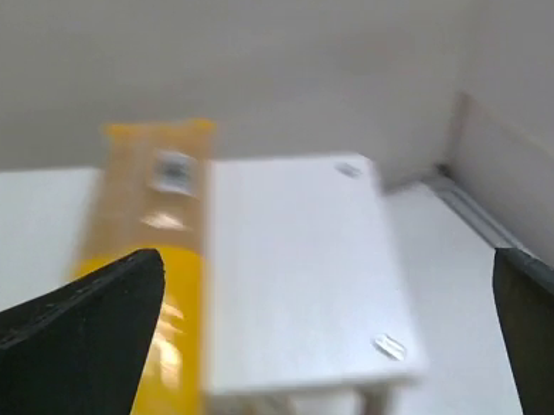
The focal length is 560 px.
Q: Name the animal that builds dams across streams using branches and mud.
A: The beaver
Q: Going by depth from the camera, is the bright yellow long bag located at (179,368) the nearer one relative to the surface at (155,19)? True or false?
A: True.
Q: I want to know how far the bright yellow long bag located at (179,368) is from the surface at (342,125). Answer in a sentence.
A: The 3D distance between the bright yellow long bag located at (179,368) and the surface at (342,125) comes to 57.5 centimetres.
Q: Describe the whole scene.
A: A blurry view shows a white table in front of a pale wall, with a long yellow and brown package lying on it. Two dark gripper fingers reach in from the left and right edges. A pale floor and another wall can be seen to the right of the table.
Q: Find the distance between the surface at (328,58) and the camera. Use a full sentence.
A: The distance from the camera to the surface at (328,58) comes out to 71.6 centimetres.
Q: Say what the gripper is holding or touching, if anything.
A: The gripper doesn't appear to be holding anything between its jaws.
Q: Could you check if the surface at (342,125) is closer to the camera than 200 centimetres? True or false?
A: True.
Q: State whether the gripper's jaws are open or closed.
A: Wide open
